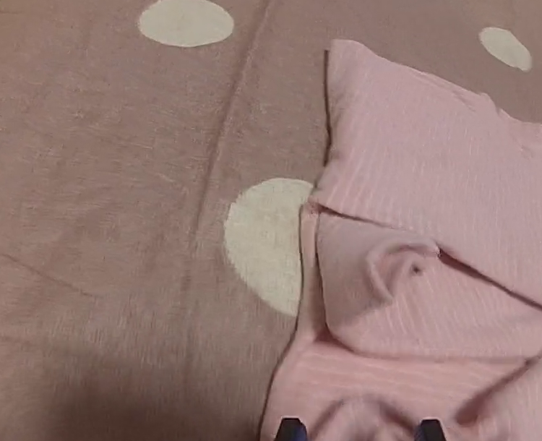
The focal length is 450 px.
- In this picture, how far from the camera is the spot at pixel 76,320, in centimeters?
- 15.7 cm
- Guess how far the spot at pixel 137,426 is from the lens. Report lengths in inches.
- 5.5 in
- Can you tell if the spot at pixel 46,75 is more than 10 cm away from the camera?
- Yep
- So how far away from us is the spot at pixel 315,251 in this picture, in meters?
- 0.197 m
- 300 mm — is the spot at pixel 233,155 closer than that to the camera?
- Yep
